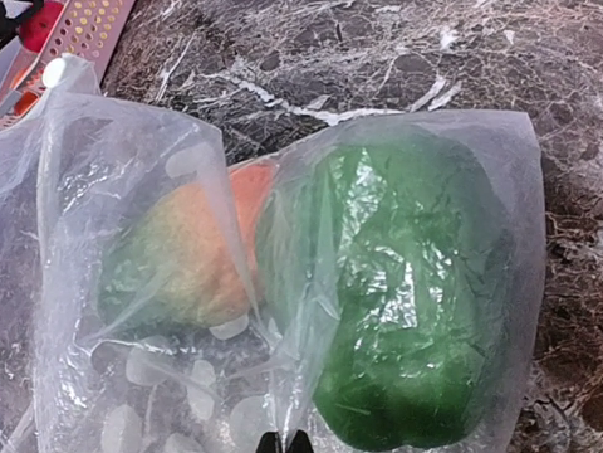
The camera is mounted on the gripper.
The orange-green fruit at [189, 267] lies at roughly 173 millimetres from the camera.
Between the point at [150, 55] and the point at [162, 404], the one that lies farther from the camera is the point at [150, 55].
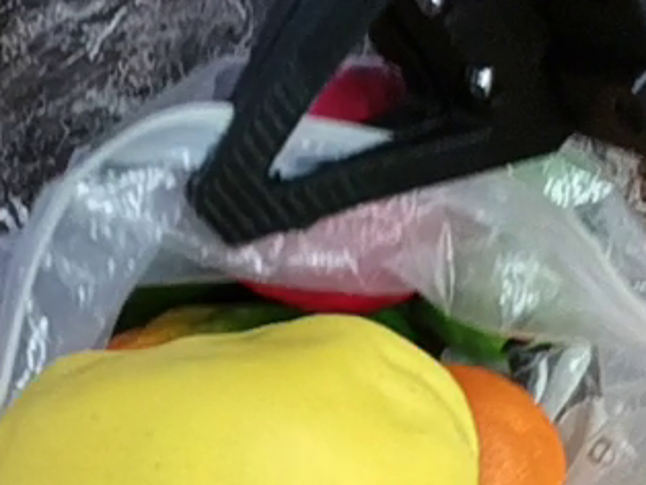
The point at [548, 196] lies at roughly 154 millimetres from the camera.
